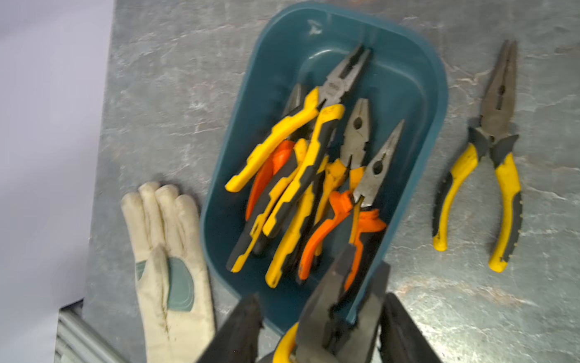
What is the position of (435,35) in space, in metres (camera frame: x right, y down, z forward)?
(0.126, -0.118, 0.220)

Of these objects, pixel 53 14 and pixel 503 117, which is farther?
pixel 53 14

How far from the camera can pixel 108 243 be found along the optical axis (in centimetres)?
49.4

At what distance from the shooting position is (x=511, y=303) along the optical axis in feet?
0.695

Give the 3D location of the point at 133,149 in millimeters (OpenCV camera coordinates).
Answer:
(-236, -48, 445)

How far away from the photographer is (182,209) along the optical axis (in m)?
0.369

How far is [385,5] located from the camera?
0.780 feet

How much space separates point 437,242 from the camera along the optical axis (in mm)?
221

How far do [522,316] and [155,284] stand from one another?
0.404 meters

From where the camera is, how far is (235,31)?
32.8cm

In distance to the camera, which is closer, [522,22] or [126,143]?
[522,22]

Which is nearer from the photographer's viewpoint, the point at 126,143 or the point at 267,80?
the point at 267,80

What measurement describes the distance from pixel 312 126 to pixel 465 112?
13.0cm

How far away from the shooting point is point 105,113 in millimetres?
477

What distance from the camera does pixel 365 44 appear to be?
0.227 metres

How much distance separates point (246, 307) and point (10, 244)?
58.1 centimetres

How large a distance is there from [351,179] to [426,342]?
183 mm

